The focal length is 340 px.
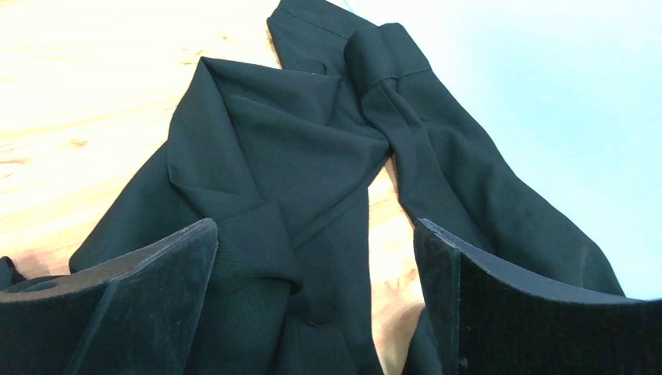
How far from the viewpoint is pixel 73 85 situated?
221 mm

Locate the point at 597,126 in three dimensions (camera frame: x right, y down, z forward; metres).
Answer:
(0.218, -0.047, 0.268)

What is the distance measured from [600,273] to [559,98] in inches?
5.81

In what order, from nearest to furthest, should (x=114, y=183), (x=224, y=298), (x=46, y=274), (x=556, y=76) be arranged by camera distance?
(x=224, y=298) < (x=46, y=274) < (x=114, y=183) < (x=556, y=76)

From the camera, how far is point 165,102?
237mm

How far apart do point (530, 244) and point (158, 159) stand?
25.3 centimetres

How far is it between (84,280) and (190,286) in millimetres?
44

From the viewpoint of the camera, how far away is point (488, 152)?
0.928 feet

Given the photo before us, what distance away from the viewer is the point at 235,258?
0.15m

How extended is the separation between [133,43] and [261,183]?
0.502ft

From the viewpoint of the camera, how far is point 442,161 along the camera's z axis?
27.7cm

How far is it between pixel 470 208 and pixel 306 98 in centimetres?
15.3

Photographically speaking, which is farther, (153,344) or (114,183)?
(114,183)

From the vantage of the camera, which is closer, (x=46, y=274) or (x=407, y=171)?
(x=46, y=274)

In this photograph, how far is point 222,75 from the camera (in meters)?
0.22

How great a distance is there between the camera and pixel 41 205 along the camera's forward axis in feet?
0.60

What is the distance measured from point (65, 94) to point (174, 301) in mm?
189

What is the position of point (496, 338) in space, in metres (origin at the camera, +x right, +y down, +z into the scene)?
(0.039, 0.036, 0.077)

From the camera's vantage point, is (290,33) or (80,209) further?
(290,33)

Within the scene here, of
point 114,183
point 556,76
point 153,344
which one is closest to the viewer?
point 153,344

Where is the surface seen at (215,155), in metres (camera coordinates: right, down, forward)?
(-0.068, -0.018, 0.202)

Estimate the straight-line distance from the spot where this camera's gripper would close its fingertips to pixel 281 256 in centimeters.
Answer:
2.4

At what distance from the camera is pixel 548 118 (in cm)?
29.5

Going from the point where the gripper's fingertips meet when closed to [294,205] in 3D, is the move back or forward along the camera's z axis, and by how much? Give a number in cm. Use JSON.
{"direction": "forward", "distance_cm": 6.9}

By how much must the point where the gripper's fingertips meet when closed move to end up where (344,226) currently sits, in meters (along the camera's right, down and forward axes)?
(0.017, 0.009, 0.080)

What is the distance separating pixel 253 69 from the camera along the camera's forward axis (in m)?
0.23

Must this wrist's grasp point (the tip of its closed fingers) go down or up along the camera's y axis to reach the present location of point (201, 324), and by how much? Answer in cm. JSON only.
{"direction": "down", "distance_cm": 3.8}
